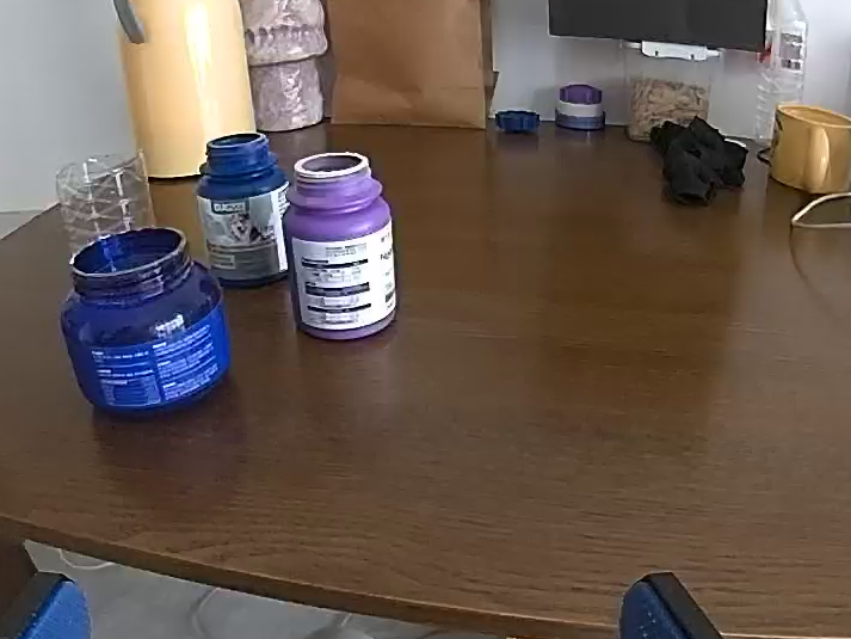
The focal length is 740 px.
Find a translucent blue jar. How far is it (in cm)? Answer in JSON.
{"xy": [141, 317], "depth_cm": 34.6}
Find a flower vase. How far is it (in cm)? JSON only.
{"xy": [281, 4], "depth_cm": 81.4}
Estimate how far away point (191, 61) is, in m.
0.697
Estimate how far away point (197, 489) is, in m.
0.326
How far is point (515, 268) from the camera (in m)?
0.501
